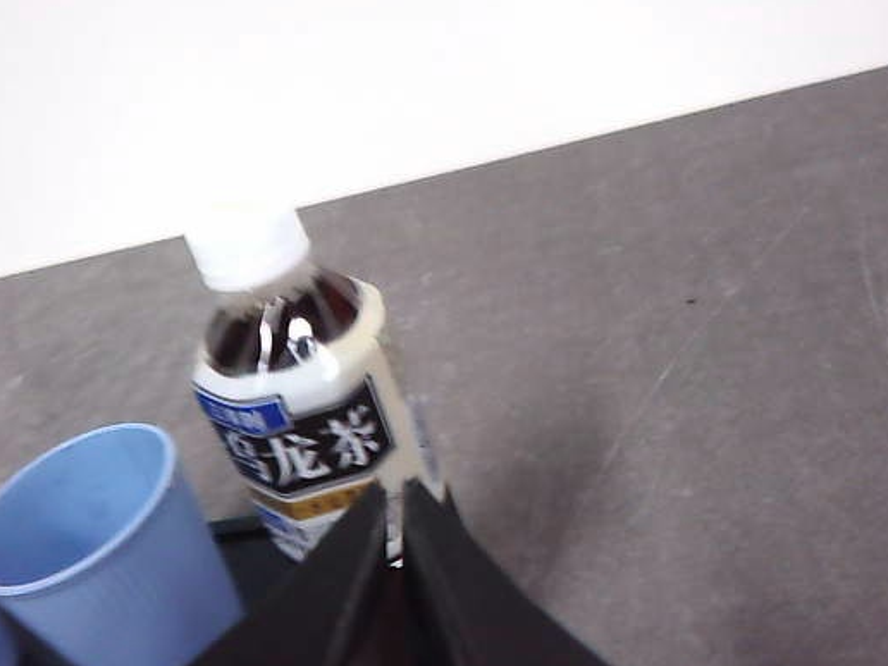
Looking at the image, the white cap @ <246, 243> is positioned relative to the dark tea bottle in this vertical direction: up.
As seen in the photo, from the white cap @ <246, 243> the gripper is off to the right.
